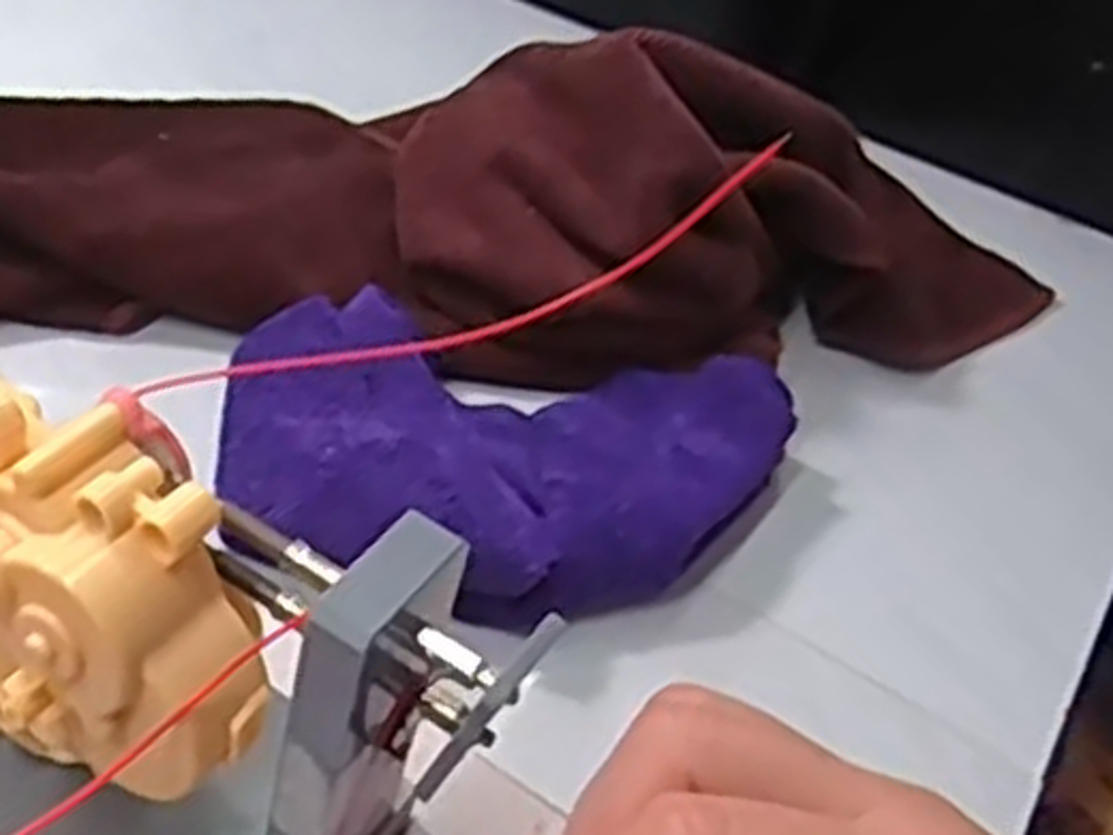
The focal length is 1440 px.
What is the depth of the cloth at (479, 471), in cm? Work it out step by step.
Endpoints: (227, 384), (766, 486)
Actual size ≈ 16.2 cm
Size in the image = sqrt((766 - 227)^2 + (486 - 384)^2) = 549 px
Distance from the camera = focal length * actual size / size in the image = 1440 * 16.2 / 549 = 42.5 cm
